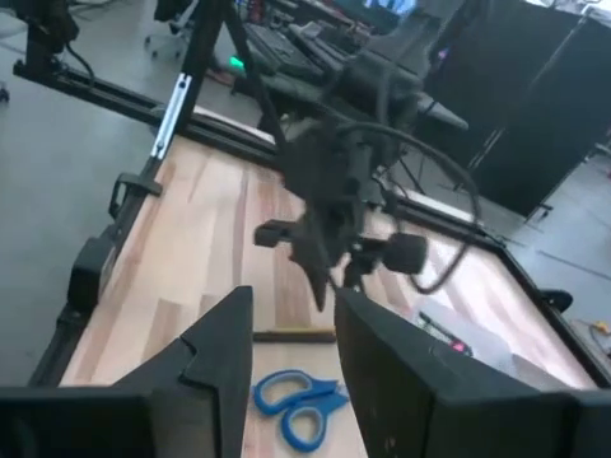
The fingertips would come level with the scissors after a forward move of 21.6 cm.
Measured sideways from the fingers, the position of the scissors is 4.9 cm right.
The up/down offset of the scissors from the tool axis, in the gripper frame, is 23.3 cm down.
